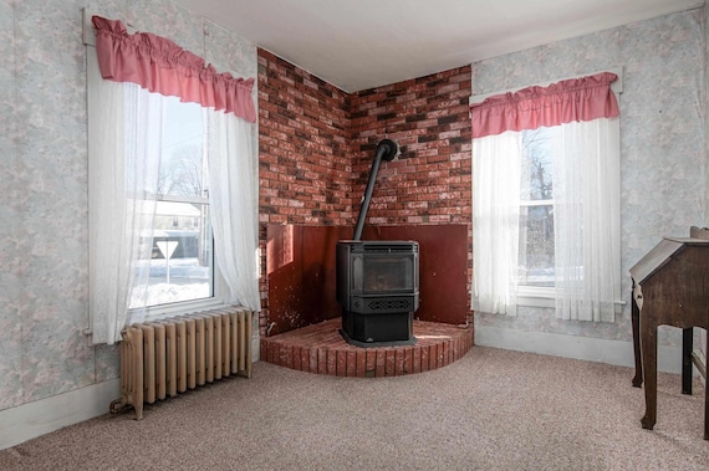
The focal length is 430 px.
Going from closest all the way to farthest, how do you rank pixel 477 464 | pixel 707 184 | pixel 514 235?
pixel 477 464
pixel 707 184
pixel 514 235

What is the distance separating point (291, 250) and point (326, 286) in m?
0.62

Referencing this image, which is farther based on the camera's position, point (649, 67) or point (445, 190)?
point (445, 190)

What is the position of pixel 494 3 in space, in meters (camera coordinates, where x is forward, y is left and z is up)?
(3.14, -1.03, 1.71)

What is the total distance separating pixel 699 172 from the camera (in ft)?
10.6

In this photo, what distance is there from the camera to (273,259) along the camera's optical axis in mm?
3893

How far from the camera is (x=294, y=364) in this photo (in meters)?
3.50

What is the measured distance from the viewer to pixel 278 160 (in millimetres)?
4013

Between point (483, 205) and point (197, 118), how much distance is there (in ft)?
8.68

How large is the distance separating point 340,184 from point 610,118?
2.68m

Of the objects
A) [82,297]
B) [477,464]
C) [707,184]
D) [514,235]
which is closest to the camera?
[477,464]

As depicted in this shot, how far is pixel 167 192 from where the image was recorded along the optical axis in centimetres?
314

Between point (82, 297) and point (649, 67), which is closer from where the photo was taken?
point (82, 297)

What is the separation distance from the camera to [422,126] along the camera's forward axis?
452cm

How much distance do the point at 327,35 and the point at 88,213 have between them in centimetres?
232

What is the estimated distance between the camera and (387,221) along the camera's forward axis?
15.6 ft

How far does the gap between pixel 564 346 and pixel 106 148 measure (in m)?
3.86

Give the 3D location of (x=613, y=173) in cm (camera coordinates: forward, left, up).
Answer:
(348, -211, 51)

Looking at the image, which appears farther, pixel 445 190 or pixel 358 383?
pixel 445 190

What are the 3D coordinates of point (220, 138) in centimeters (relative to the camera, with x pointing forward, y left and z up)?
(337, 105, 76)

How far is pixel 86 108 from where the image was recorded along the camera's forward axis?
8.56 ft

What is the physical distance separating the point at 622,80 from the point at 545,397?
2604 millimetres

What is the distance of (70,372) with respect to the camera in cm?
253
